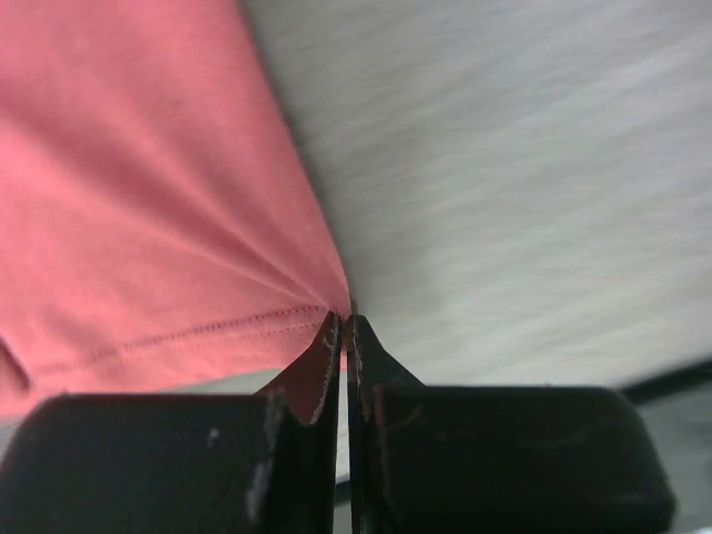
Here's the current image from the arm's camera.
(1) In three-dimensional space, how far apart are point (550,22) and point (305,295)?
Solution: About 100 mm.
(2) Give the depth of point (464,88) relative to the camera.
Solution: About 119 mm.
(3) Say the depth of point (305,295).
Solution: About 134 mm.
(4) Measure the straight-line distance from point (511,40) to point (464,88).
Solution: About 16 mm.
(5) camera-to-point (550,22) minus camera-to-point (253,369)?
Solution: About -40 mm.
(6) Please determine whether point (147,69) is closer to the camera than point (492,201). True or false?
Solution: True.
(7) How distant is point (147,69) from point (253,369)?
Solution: About 96 mm.
